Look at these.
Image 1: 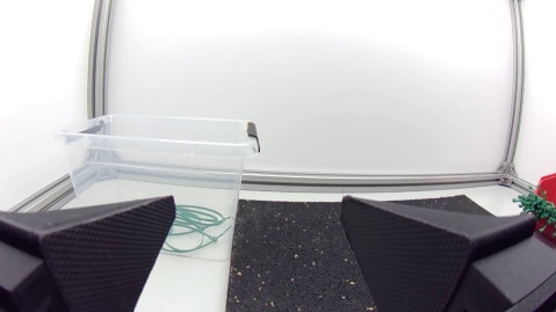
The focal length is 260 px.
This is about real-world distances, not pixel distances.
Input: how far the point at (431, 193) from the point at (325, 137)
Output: 35.5 centimeters or so.
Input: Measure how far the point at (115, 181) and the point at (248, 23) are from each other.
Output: It comes to 45.0 centimeters.
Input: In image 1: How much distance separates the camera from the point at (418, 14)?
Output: I'd estimate 57.7 centimeters.
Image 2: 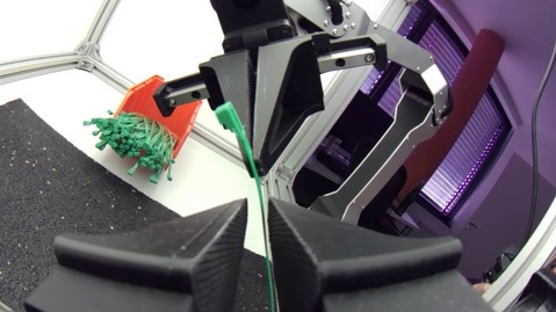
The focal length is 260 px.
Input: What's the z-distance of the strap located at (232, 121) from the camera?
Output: I'd say 9.3 centimeters.
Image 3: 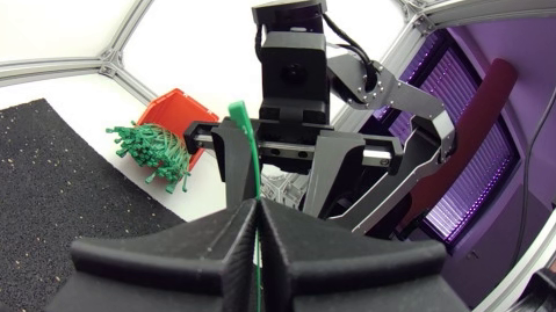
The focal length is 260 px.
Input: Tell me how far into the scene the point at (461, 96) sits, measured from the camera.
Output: Roughly 240.0 centimeters.
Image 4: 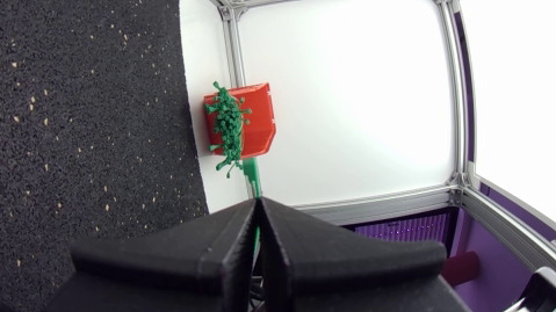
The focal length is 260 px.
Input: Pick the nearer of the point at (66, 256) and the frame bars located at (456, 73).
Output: Closer: the point at (66, 256)
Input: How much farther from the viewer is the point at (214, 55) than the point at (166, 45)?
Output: 27.2 centimeters farther.
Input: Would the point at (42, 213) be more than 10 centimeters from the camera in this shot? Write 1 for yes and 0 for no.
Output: 1
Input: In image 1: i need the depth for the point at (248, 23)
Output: 54.8 centimeters or so.
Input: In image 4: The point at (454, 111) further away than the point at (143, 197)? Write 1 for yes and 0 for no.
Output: 1
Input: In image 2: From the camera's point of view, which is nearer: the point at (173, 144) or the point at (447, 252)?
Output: The nearer one is the point at (447, 252).
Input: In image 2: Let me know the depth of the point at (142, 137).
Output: I'd estimate 40.1 centimeters.
